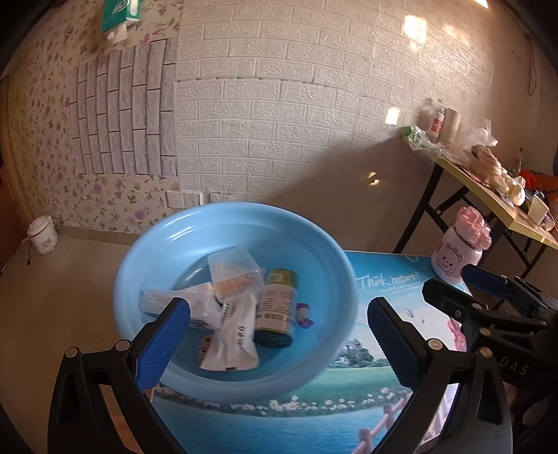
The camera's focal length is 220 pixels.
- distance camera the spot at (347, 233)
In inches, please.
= 39.8
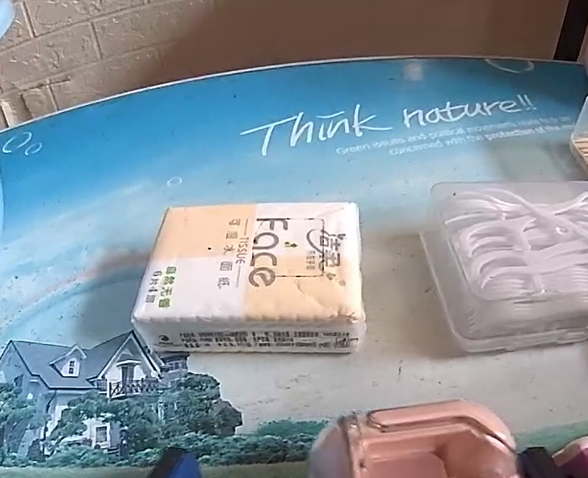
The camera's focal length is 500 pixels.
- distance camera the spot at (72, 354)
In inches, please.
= 5.9
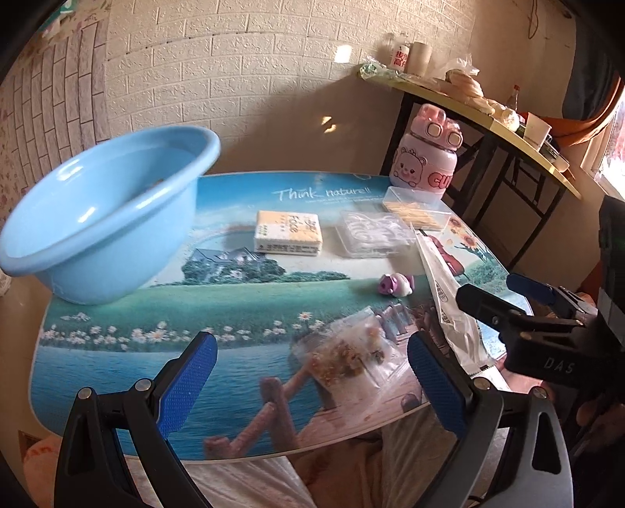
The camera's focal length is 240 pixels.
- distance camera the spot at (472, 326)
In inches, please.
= 6.6
